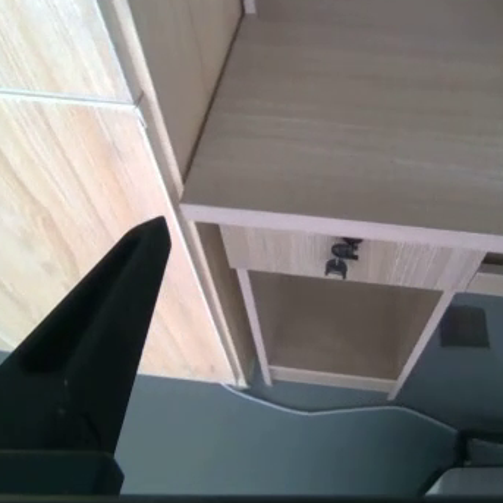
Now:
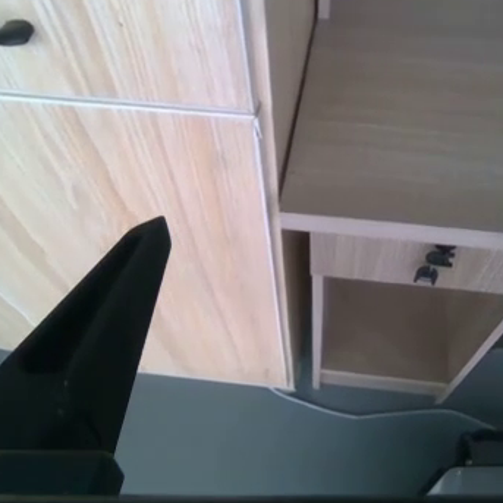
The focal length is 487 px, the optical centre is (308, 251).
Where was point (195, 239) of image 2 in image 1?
[109, 231]
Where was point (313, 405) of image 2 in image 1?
[266, 402]
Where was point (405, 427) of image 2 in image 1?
[355, 424]
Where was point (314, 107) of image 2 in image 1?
[229, 101]
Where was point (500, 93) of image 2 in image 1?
[417, 88]
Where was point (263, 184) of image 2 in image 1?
[160, 174]
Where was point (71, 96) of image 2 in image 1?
out of view
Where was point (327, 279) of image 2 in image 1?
[250, 272]
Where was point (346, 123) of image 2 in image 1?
[259, 117]
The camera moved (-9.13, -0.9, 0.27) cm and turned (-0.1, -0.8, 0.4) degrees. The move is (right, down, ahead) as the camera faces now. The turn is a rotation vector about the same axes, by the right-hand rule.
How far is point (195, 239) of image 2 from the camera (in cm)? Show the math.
In image 1: (109, 231)
Lens distortion: small
With the camera's turn undone = (109, 231) rotated by (0.1, 0.8, -0.4) degrees = (117, 232)
Shift in x = 117 - 195 = -78 px
Pixels from centre = 117 - 308 = -191 px
Depth = (focal length * move right - pixels from centre * move ahead) / shift = (487 * (-9.13) - (-191) * 0.27) / (-78) = (-4446.31 - (-51.57)) / (-78) = -4394.74 / (-78) = 56.3 cm
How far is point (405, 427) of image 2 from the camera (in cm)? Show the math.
In image 1: (355, 424)
Lens distortion: small
With the camera's turn undone = (355, 424) rotated by (0.1, 0.8, -0.4) degrees = (363, 423)
Shift in x = 363 - 405 = -42 px
Pixels from centre = 363 - 308 = 55 px
Depth = (focal length * move right - pixels from centre * move ahead) / shift = (487 * (-9.13) - 55 * 0.27) / (-42) = (-4446.31 - 14.85) / (-42) = -4461.16 / (-42) = 106.2 cm
